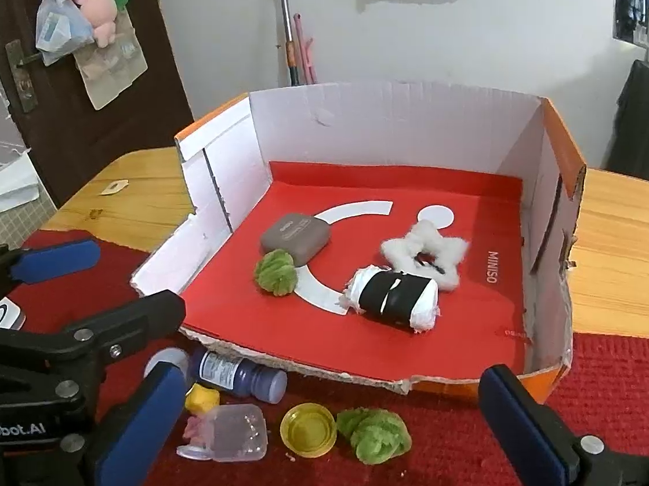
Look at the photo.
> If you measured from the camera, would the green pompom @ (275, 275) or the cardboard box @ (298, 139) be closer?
green pompom
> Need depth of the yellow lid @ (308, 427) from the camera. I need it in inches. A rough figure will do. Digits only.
7
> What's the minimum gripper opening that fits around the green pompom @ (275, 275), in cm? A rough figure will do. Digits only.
3
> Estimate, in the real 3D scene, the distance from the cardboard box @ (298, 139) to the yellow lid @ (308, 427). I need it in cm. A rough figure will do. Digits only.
27
